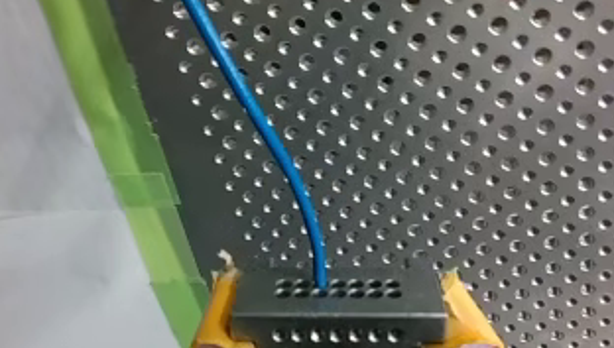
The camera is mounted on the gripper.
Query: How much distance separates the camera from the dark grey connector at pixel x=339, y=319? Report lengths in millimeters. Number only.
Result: 109
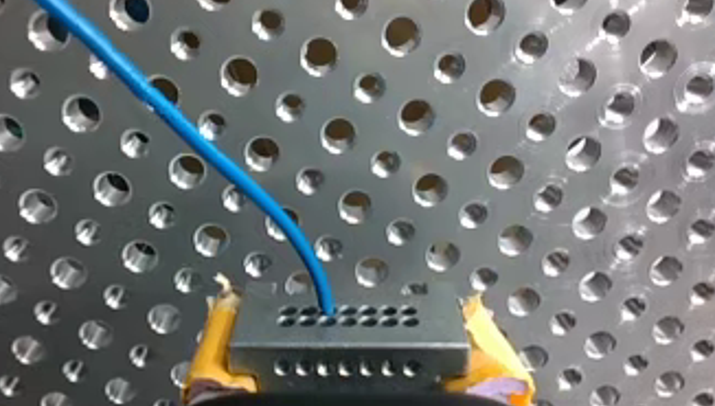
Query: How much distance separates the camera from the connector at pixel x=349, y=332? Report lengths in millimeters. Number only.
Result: 112
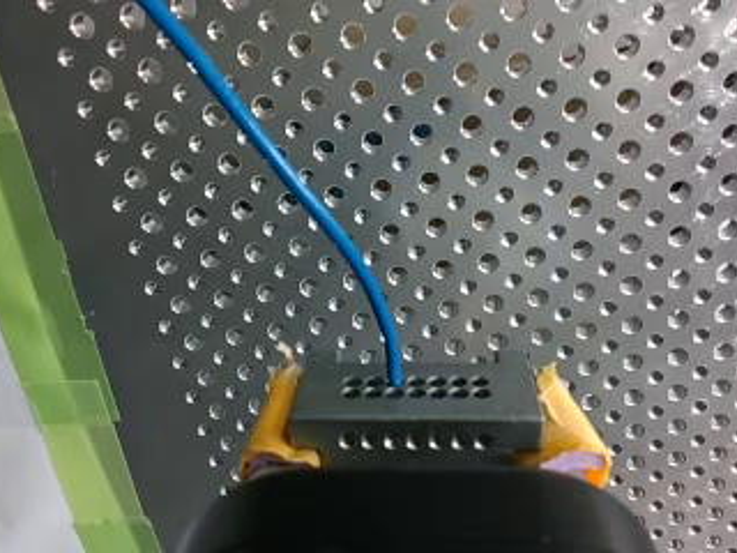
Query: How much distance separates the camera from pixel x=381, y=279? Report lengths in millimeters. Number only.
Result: 307
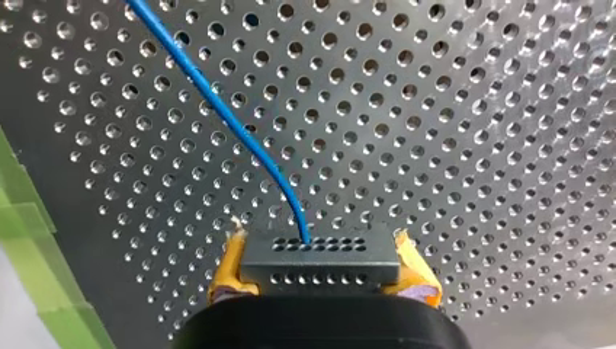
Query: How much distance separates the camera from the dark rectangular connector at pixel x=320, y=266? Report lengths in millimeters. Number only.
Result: 111
